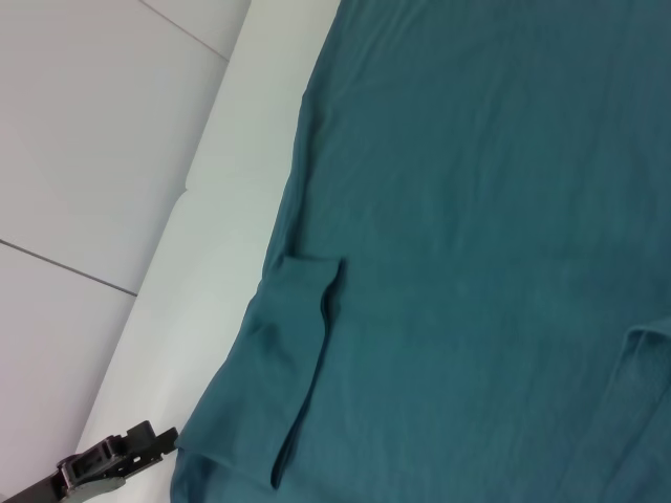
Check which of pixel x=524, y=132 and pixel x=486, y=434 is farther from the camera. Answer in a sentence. Of the two, pixel x=524, y=132 and pixel x=486, y=434, the farther is pixel x=524, y=132.
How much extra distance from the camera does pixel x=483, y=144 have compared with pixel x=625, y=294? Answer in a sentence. The additional distance from the camera to pixel x=483, y=144, beyond pixel x=625, y=294, is 12.8 centimetres.
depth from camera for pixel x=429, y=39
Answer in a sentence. The camera's distance to pixel x=429, y=39 comes out to 56.1 centimetres.
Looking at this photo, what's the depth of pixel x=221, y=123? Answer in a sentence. The distance from the camera to pixel x=221, y=123 is 88.9 centimetres.
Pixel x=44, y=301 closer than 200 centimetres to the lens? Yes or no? Yes
